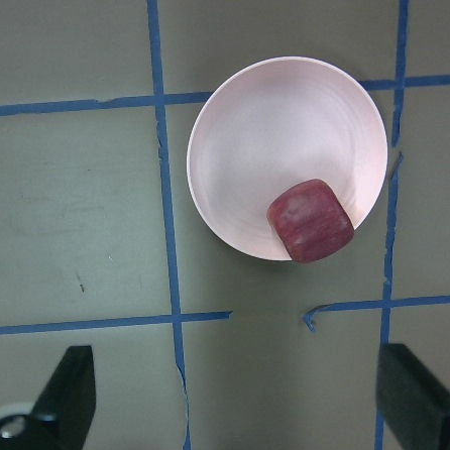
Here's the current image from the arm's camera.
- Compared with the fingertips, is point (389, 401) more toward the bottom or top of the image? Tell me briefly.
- Point (389, 401) is closer to the bottom edge than the fingertips.
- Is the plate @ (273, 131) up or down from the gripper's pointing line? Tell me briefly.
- The gripper should go up.
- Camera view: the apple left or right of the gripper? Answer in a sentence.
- To bring the tool in line with the apple, nudge it right.
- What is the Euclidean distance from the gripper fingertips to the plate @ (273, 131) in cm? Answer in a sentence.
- The plate is located 35.3 cm from the end effector's fingertips.
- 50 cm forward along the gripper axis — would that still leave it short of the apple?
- Nope.
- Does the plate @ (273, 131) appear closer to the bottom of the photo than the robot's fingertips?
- Nope.
